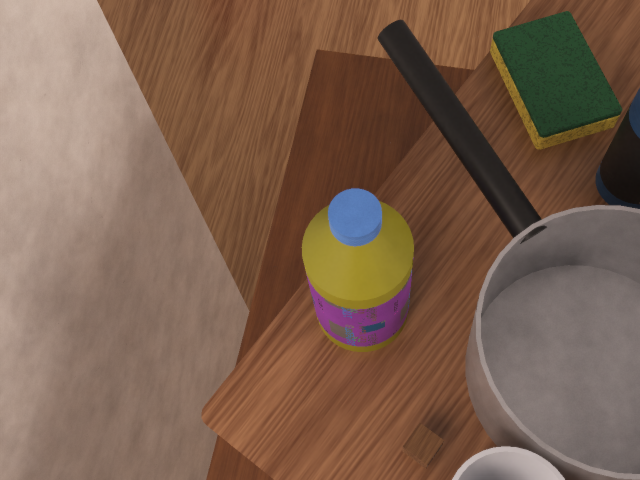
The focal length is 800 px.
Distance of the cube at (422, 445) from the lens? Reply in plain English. Looking through the camera, the cube at (422, 445) is about 53.4 centimetres away.
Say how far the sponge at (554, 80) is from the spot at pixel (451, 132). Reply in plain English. The sponge at (554, 80) and the spot at pixel (451, 132) are 15.3 centimetres apart.
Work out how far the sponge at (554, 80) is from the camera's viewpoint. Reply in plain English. In this image, the depth of the sponge at (554, 80) is roughly 63.2 centimetres.
